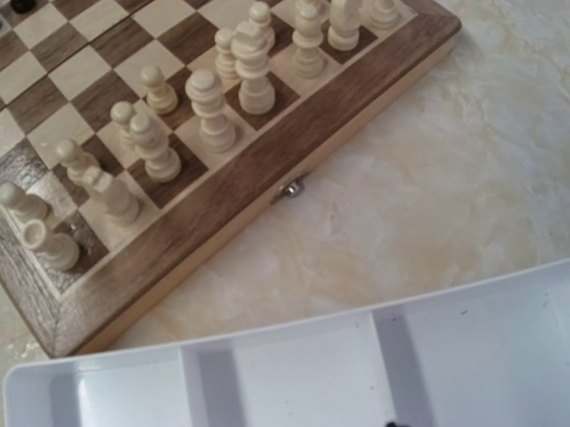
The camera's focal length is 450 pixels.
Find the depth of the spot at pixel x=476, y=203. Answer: Depth: 0.233 m.
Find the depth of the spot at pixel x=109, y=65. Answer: Depth: 0.243 m.
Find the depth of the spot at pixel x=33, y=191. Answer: Depth: 0.216 m.
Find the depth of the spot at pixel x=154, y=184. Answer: Depth: 0.215 m.
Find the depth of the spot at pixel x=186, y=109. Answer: Depth: 0.230 m.
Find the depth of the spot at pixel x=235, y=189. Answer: Depth: 0.213 m.
